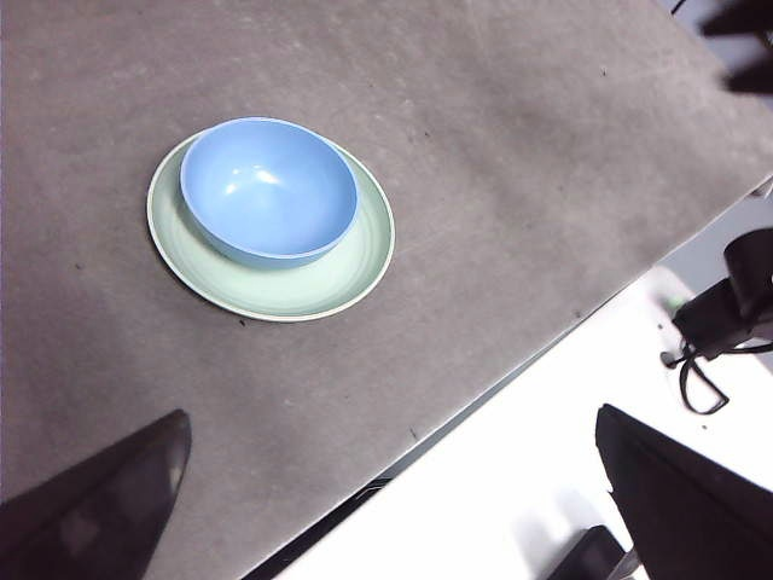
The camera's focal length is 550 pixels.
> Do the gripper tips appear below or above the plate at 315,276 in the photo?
below
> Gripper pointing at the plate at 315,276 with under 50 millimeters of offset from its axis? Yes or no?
no
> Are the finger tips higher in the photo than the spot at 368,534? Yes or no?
yes
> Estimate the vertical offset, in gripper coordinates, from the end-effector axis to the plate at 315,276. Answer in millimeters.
78 millimeters down
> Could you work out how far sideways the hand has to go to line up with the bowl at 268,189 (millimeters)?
112 millimeters to the left
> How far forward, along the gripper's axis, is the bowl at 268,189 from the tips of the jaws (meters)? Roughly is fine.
0.38 meters
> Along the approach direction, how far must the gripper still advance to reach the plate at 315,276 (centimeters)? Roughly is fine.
33 centimeters
